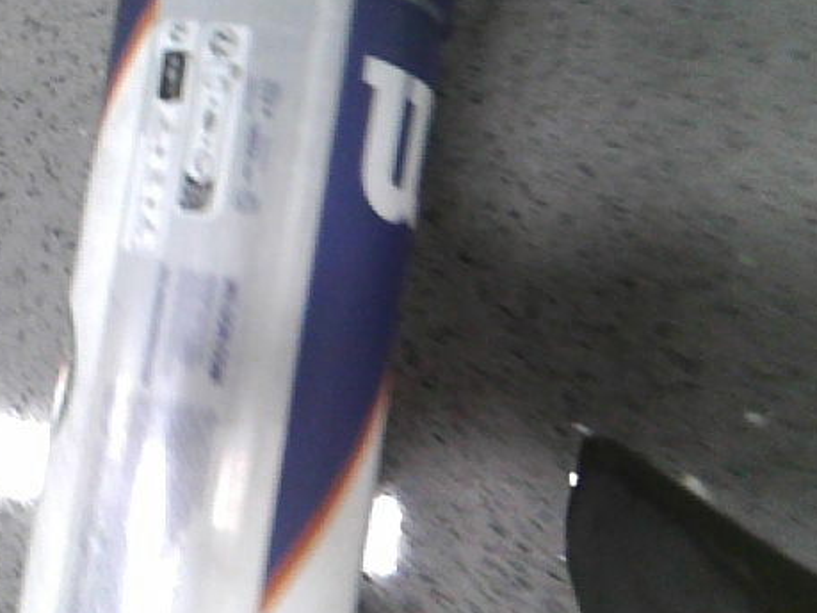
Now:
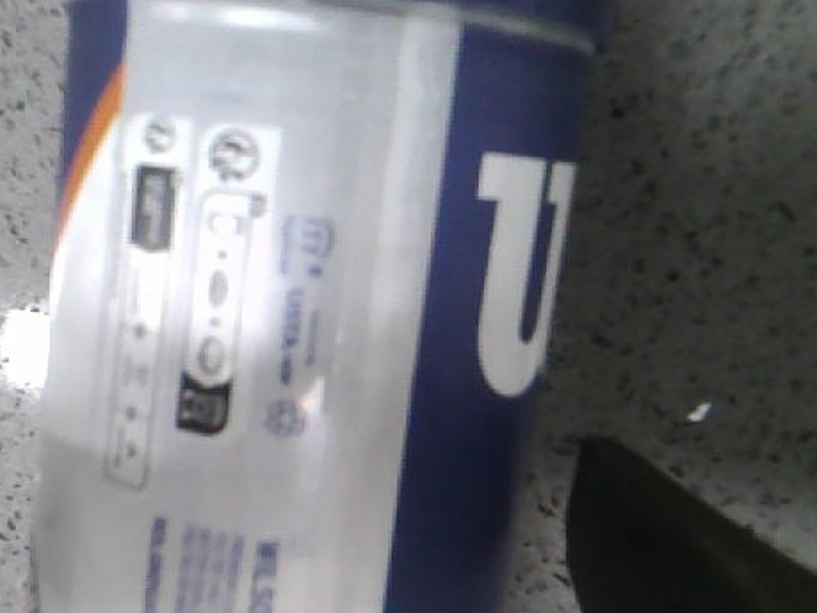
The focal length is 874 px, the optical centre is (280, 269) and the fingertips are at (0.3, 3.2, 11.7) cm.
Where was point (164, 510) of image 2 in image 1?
[168, 262]
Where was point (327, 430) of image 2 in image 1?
[271, 209]
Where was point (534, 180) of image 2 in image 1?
[402, 83]
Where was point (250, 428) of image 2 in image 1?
[224, 208]
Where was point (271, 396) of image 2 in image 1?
[238, 188]
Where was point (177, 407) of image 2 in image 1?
[180, 195]
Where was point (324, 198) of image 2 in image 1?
[274, 70]
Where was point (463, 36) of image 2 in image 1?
out of view
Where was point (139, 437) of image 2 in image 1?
[154, 217]
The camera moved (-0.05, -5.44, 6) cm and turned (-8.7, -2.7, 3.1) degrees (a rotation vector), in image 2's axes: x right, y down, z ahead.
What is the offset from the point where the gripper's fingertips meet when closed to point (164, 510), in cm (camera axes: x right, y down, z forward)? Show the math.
Match in image 1: (168, 262)
Lens distortion: small
Without the rotation = (168, 262) rotated by (8.7, 2.7, -3.1) degrees = (205, 134)
Disparity in y = 134 - 510 = -376 px
Pixels from centre = 134 - 269 = -135 px
Depth = (focal length × move down - pixels from centre × move ahead) / disparity = (874 × (-5.44) - (-135) × 6) / (-376) = (-4754.56 - (-810)) / (-376) = -3944.56 / (-376) = 10.5 cm
Right of the camera = (x - centre x) × depth / focal length = (164 - 280) × 10.5 / 874 = -1.4 cm
Down from the camera = (y - centre y) × depth / focal length = (510 - 269) × 10.5 / 874 = 2.9 cm
Offset = (right, down, depth) - fingertips = (-1.4, 2.9, 10.5) - (0.3, 3.2, 11.7) = (-1.7, -0.3, -1.2) cm
Would closing now pinch that exact spot? yes
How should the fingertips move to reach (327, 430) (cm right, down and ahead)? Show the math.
Match in image 1: (271, 209)
Lens distortion: small
Without the rotation = (271, 209) rotated by (8.7, 2.7, -3.1) degrees = (306, 73)
Disparity in y = 73 - 430 = -357 px
Pixels from centre = 73 - 269 = -196 px
Depth = (focal length × move down - pixels from centre × move ahead) / disparity = (874 × (-5.44) - (-196) × 6) / (-357) = (-4754.56 - (-1176)) / (-357) = -3578.56 / (-357) = 10.0 cm
Right of the camera = (x - centre x) × depth / focal length = (327 - 280) × 10.0 / 874 = 0.5 cm
Down from the camera = (y - centre y) × depth / focal length = (430 - 269) × 10.0 / 874 = 1.8 cm
Offset = (right, down, depth) - fingertips = (0.5, 1.8, 10.0) - (0.3, 3.2, 11.7) = (0.2, -1.4, -1.7) cm
Would closing now pinch that exact spot? no
